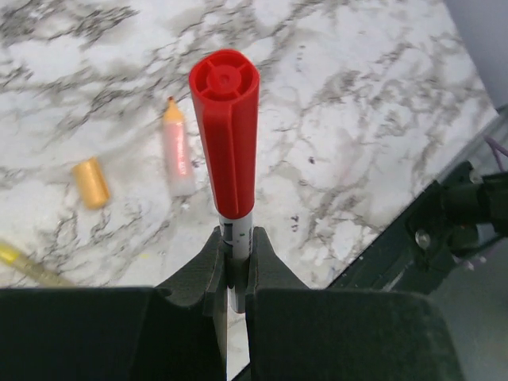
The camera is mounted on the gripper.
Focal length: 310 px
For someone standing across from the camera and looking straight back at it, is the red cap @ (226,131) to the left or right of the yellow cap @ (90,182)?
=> left
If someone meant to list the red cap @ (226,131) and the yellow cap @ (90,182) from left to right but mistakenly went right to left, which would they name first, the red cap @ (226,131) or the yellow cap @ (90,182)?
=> the red cap
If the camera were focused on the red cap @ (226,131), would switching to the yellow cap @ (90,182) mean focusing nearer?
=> no
